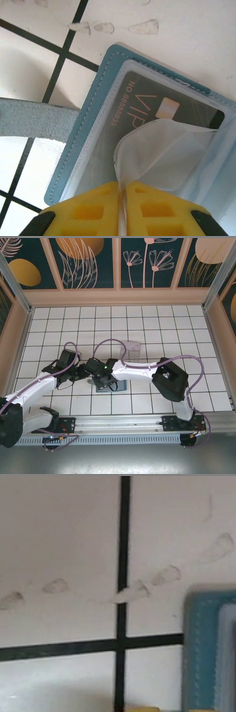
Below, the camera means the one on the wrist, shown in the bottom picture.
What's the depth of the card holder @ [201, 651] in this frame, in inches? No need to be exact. 6 inches.
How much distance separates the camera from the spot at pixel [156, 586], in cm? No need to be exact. 15 centimeters.
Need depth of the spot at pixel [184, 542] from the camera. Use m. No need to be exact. 0.16 meters.
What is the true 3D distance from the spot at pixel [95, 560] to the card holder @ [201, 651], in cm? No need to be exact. 5 centimeters.
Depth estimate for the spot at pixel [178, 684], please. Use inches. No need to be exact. 6 inches.
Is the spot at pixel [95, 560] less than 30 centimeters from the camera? Yep.
